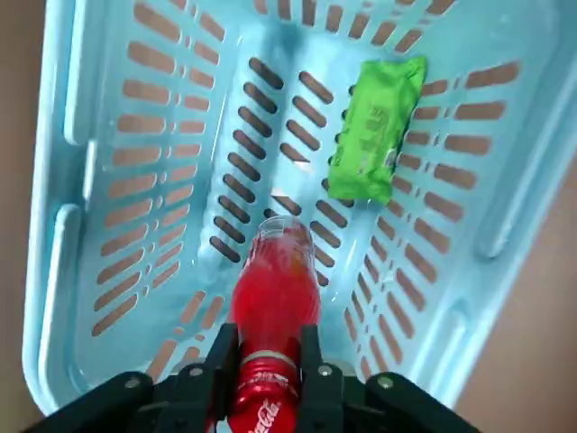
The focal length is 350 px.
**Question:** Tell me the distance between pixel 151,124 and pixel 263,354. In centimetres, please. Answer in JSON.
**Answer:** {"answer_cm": 16.1}

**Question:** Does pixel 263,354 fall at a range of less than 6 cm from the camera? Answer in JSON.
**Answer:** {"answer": false}

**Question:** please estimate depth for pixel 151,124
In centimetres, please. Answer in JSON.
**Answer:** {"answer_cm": 21.9}

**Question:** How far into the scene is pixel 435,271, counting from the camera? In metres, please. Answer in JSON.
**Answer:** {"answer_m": 0.200}

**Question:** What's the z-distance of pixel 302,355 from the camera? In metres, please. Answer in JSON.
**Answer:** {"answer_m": 0.120}

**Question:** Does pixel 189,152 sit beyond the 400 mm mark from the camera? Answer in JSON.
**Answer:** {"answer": false}

